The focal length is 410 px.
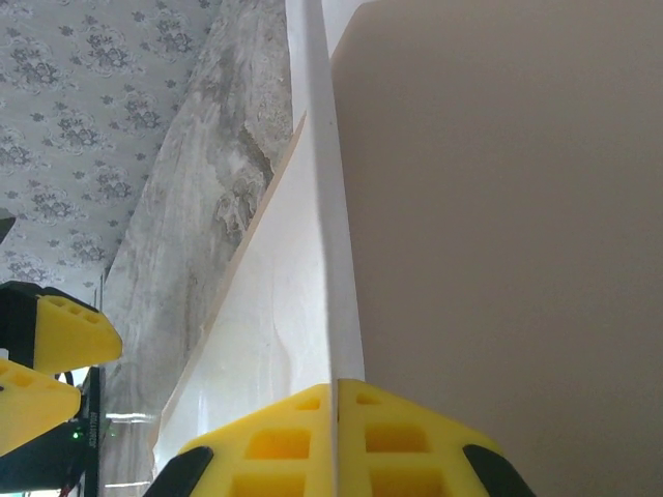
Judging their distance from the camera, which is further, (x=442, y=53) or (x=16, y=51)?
(x=16, y=51)

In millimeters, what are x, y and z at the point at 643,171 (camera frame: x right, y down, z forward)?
(71, -18, 91)

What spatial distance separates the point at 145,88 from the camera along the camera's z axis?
1.832ft

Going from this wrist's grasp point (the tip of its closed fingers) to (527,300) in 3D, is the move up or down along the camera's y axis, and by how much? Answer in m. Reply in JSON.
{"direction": "up", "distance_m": 0.022}

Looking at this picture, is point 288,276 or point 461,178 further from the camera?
point 288,276

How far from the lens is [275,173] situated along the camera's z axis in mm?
245

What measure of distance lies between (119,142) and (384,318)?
1.866ft

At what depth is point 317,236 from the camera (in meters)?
0.181

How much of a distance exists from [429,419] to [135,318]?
1.339ft

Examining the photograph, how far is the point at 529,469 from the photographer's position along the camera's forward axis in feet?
0.305

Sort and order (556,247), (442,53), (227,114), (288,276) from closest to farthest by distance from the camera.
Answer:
(556,247) < (442,53) < (288,276) < (227,114)

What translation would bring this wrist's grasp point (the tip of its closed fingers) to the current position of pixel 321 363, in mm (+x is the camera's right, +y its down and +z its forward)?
(-5, 10, 67)

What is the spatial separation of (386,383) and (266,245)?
114 millimetres

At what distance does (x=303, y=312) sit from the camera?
17.9cm

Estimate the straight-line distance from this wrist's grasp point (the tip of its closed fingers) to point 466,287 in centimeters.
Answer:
5.3

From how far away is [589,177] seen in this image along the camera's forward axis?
100 mm

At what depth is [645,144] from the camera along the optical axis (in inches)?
3.64

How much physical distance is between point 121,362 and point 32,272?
12.70 inches

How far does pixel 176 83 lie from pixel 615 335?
0.616 m

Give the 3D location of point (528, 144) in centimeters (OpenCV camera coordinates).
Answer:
(5.7, -3.0, 11.6)

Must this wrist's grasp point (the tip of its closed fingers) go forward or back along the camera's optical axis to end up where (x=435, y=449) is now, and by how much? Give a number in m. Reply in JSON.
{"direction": "back", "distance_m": 0.031}

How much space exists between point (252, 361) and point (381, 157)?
0.389ft

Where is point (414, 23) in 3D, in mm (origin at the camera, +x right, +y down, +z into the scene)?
(36, -99, 176)

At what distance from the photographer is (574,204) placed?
102 millimetres

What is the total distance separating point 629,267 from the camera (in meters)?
0.088

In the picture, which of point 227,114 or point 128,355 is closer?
point 227,114

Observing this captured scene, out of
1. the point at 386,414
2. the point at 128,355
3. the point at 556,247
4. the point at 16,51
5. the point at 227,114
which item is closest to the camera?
the point at 386,414
